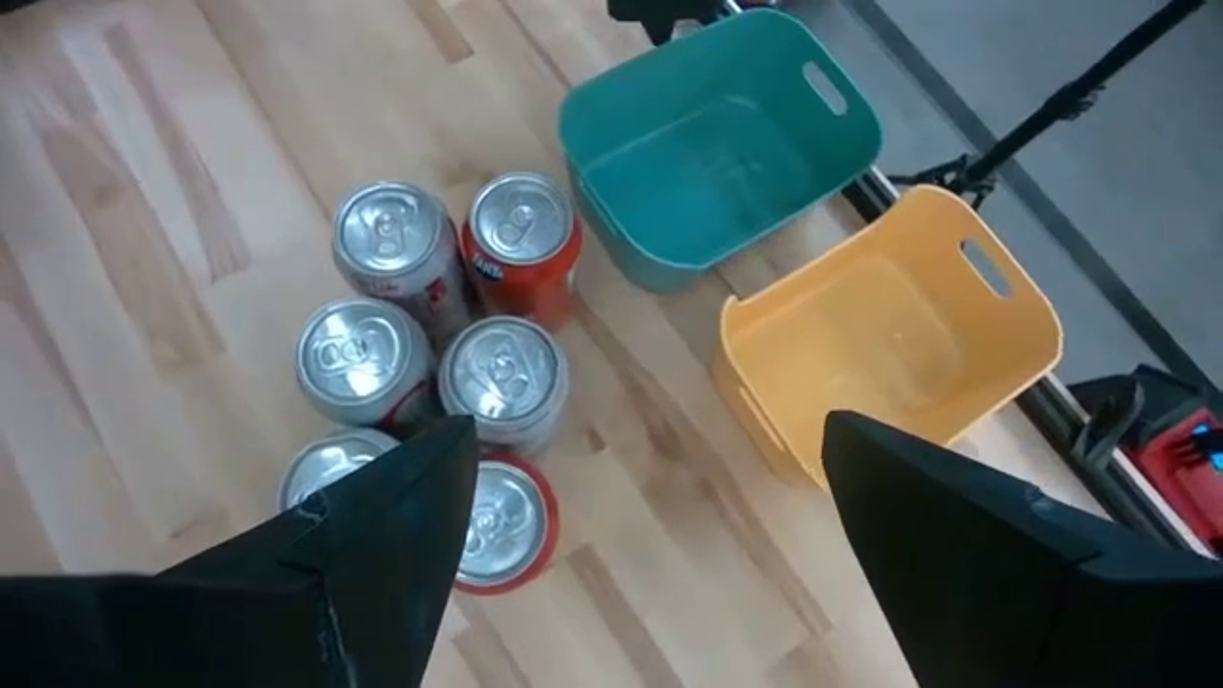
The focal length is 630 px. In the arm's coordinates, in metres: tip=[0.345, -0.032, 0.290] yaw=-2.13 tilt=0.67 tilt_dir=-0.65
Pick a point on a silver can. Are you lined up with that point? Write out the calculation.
Silver can: at (503, 373)
Spot straight below the gripper: (589, 512)
Offset right in the image ~ -0.047 m
Offset up in the image ~ 0.060 m
Image right, in the arm's axes = (cos(yaw), sin(yaw)) = (cos(-2.13), sin(-2.13)) = (-0.531, -0.848)
Image up, in the arm's axes = (-sin(yaw), cos(yaw)) = (0.848, -0.531)
Move = offset right * image right + offset up * image up = -0.047 * (-0.531, -0.848) + 0.060 * (0.848, -0.531) = (0.076, 0.008) m
Target = tip + move = (0.345, -0.032) + (0.076, 0.008) = (0.421, -0.024) m
Length of the move = sqrt(0.076**2 + 0.008**2) = 0.076 m
Lined up (within 0.02 m)? 0.076 >= 0.02, so no
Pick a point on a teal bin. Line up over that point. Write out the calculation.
Teal bin: at (719, 132)
Spot straight below the gripper: (589, 512)
Offset right in the image ~ 0.101 m
Offset up in the image ~ 0.293 m
Image right, in the arm's axes = (cos(yaw), sin(yaw)) = (cos(-2.13), sin(-2.13)) = (-0.531, -0.848)
Image up, in the arm's axes = (-sin(yaw), cos(yaw)) = (0.848, -0.531)
Move = offset right * image right + offset up * image up = 0.101 * (-0.531, -0.848) + 0.293 * (0.848, -0.531) = (0.195, -0.241) m
Target = tip + move = (0.345, -0.032) + (0.195, -0.241) = (0.540, -0.273) m
Length of the move = sqrt(0.195**2 + (-0.241)**2) = 0.310 m
Lined up to begin with (within 0.02 m)? 0.310 >= 0.02, so no
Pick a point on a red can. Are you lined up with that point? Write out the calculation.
Red can: at (520, 239)
Spot straight below the gripper: (589, 512)
Offset right in the image ~ -0.042 m
Offset up in the image ~ 0.132 m
Image right, in the arm's axes = (cos(yaw), sin(yaw)) = (cos(-2.13), sin(-2.13)) = (-0.531, -0.848)
Image up, in the arm's axes = (-sin(yaw), cos(yaw)) = (0.848, -0.531)
Move = offset right * image right + offset up * image up = -0.042 * (-0.531, -0.848) + 0.132 * (0.848, -0.531) = (0.134, -0.034) m
Target = tip + move = (0.345, -0.032) + (0.134, -0.034) = (0.479, -0.066) m
Length of the move = sqrt(0.134**2 + (-0.034)**2) = 0.138 m
Lined up (within 0.02 m)? 0.138 >= 0.02, so no
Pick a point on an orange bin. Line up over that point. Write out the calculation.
Orange bin: at (906, 333)
Spot straight below the gripper: (589, 512)
Offset right in the image ~ 0.234 m
Offset up in the image ~ 0.129 m
Image right, in the arm's axes = (cos(yaw), sin(yaw)) = (cos(-2.13), sin(-2.13)) = (-0.531, -0.848)
Image up, in the arm's axes = (-sin(yaw), cos(yaw)) = (0.848, -0.531)
Move = offset right * image right + offset up * image up = 0.234 * (-0.531, -0.848) + 0.129 * (0.848, -0.531) = (-0.015, -0.267) m
Target = tip + move = (0.345, -0.032) + (-0.015, -0.267) = (0.330, -0.299) m
Length of the move = sqrt((-0.015)**2 + (-0.267)**2) = 0.267 m
Lined up to begin with (within 0.02 m)? 0.267 >= 0.02, so no
